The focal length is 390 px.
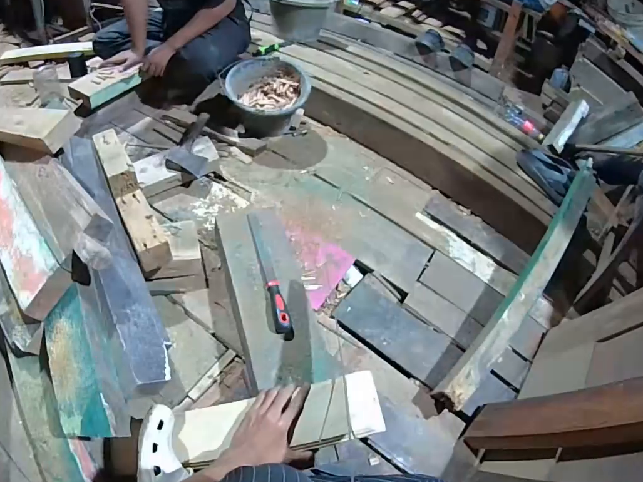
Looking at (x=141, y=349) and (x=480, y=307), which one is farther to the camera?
(x=480, y=307)

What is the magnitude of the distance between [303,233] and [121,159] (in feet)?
1.561

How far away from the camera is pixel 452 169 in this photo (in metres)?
1.206

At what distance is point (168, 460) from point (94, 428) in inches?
4.74

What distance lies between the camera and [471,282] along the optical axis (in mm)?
968

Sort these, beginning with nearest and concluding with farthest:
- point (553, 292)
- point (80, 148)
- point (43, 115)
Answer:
point (43, 115), point (80, 148), point (553, 292)

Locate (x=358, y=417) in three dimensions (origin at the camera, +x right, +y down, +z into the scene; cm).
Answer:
(6.8, 26.7, 55.2)

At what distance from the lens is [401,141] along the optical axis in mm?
1189

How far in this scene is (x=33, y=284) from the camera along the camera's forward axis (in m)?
0.489

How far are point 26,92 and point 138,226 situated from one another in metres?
1.088

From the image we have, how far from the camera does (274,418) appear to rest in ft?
1.732

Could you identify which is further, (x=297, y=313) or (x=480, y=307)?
(x=480, y=307)

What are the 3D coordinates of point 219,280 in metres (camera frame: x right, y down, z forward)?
(-0.224, 0.086, 0.822)

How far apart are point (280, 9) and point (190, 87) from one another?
1.714 ft

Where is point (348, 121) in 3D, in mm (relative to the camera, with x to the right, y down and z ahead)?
(98, -382, 1199)

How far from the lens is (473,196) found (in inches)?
46.05

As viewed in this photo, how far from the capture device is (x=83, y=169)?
0.806 m

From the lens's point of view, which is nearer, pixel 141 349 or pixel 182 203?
pixel 141 349

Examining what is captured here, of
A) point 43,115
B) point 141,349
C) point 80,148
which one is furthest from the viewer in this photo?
point 80,148

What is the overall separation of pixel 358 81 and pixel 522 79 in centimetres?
111.2

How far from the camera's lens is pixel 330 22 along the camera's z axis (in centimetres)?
181.3

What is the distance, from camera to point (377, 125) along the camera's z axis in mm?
1178

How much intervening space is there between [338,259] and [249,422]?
0.489m
